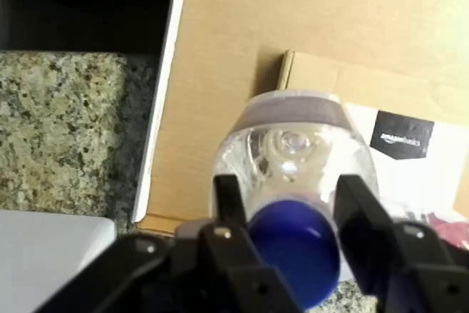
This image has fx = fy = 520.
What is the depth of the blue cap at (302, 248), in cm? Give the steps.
Physical span ≈ 3.1 cm
Edges: (266, 205), (335, 287)
Apparent span = √((335 − 266)² + (287 − 205)²) = 107 px
Depth = focal length × physical span / apparent span = 520 × 3.1 / 107 = 15.1 cm
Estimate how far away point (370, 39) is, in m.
0.491
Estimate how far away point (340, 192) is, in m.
0.164
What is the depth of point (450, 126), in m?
0.483
